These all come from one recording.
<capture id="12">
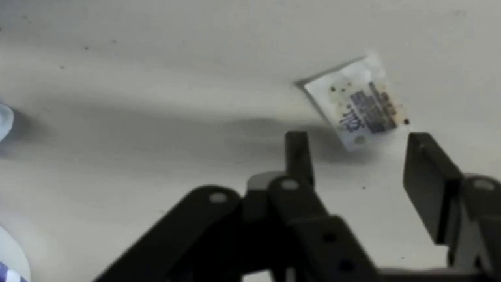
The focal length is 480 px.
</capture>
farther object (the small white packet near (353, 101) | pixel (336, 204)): pixel (336, 204)
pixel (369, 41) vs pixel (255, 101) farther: pixel (255, 101)
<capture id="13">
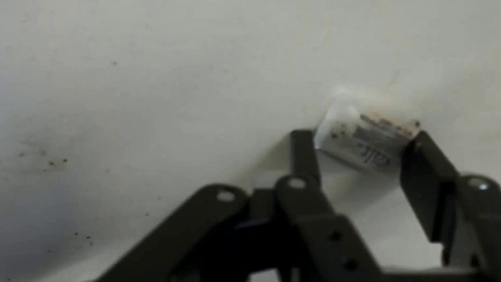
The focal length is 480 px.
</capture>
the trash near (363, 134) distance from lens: 0.165 m
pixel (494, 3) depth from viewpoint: 0.135 m
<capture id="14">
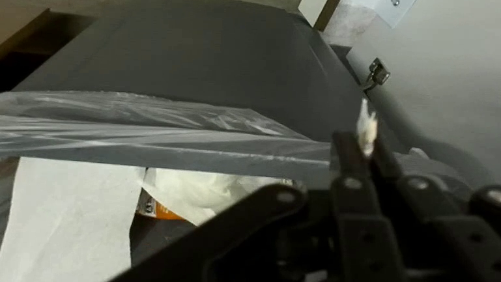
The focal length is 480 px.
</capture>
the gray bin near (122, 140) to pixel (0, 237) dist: 0.179 m
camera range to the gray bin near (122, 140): 0.286 m
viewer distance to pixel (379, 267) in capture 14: 0.088 m
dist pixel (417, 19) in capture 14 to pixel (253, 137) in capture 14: 0.365 m
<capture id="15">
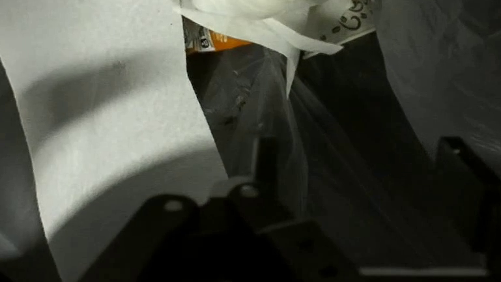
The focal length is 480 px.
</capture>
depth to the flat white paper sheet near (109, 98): 0.372 m
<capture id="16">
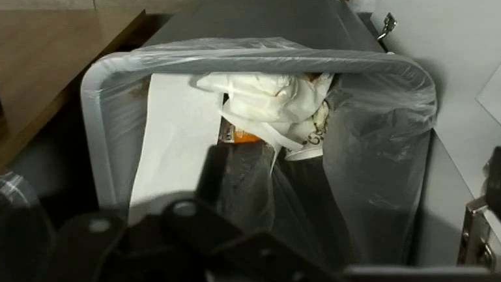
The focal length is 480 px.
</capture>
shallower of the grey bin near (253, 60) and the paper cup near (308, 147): the grey bin
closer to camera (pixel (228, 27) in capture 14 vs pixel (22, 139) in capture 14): pixel (22, 139) in capture 14
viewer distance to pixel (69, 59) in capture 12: 0.171 m
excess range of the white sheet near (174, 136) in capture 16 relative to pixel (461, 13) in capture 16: 0.155 m
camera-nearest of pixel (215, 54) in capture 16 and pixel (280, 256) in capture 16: pixel (280, 256) in capture 16
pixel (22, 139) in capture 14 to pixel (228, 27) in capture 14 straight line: 0.349 m
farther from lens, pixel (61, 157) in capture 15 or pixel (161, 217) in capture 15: pixel (61, 157) in capture 15
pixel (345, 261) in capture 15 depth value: 0.091 m
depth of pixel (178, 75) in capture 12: 0.170 m
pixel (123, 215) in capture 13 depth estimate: 0.195 m
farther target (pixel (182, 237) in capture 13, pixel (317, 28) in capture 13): pixel (317, 28) in capture 13
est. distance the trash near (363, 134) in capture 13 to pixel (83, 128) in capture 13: 0.098 m
